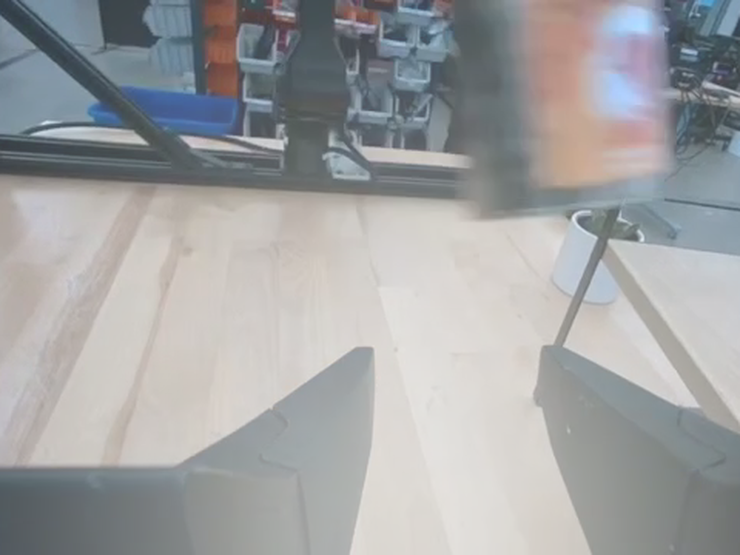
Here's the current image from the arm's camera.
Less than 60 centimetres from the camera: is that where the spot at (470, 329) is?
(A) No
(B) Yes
B
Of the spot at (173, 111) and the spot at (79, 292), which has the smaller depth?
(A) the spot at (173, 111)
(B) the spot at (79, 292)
B
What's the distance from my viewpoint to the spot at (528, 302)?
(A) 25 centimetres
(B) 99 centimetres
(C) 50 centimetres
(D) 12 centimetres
C
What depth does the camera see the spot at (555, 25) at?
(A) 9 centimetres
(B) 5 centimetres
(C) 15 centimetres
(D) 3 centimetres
C
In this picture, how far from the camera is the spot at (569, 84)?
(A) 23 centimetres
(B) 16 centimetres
B
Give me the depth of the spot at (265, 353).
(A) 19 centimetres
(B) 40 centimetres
B
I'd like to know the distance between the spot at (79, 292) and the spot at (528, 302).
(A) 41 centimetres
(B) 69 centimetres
A
